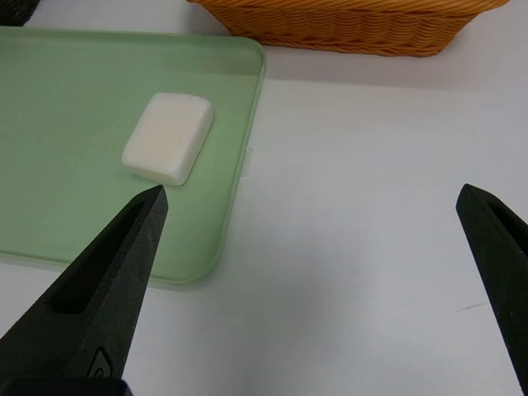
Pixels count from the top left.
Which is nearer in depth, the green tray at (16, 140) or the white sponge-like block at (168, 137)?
The white sponge-like block.
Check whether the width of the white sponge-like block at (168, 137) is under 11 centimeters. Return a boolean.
True
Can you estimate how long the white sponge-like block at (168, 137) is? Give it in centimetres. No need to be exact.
9 centimeters.
